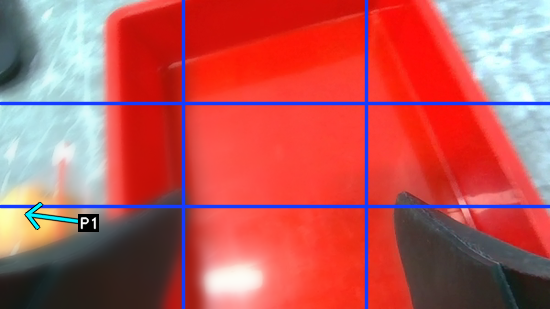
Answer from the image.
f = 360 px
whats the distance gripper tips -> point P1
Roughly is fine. 0.23 metres
